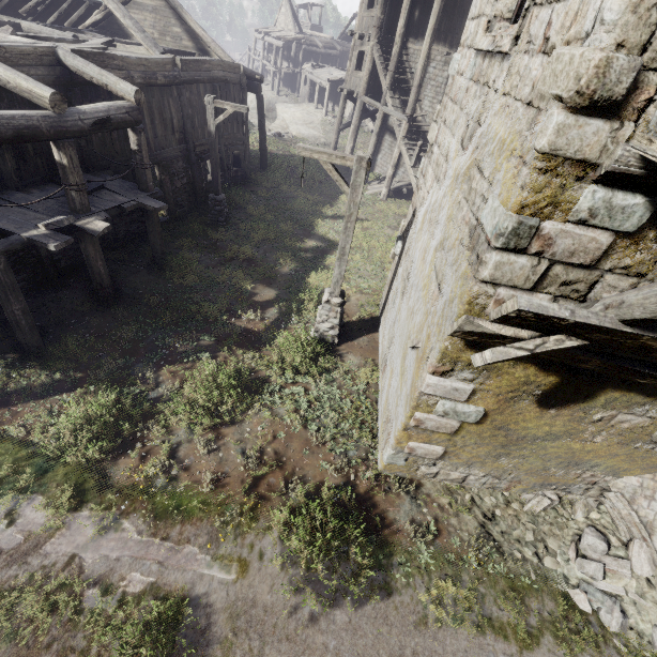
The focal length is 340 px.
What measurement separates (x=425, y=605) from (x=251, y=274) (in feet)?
34.7

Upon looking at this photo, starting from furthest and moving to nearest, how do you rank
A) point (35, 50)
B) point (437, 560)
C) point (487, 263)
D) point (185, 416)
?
point (35, 50), point (185, 416), point (437, 560), point (487, 263)

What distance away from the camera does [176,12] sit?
15928mm

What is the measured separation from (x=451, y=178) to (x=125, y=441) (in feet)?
26.9

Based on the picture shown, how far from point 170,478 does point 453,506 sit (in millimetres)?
5479

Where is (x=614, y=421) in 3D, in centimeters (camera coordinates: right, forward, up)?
(438, 519, -141)

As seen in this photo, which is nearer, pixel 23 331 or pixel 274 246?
pixel 23 331

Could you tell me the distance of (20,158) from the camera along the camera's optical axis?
913 cm

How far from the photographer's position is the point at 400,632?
16.7ft

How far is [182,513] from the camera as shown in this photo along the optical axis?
614 cm

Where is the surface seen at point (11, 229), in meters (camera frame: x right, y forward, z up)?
(-7.07, 7.73, 2.21)

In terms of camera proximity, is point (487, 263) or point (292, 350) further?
point (292, 350)

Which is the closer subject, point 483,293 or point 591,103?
point 591,103

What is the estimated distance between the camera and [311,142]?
28.0 meters

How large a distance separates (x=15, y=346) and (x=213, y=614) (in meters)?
8.23

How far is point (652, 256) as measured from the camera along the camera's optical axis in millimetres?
3490

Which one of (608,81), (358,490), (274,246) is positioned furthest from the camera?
(274,246)

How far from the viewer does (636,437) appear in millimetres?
5346

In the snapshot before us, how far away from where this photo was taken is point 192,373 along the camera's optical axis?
8993 millimetres

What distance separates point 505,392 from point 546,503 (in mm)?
3275

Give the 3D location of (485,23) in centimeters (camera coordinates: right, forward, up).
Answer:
(250, 537, 488)

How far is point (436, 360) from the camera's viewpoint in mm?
4852

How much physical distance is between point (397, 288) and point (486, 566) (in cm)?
594
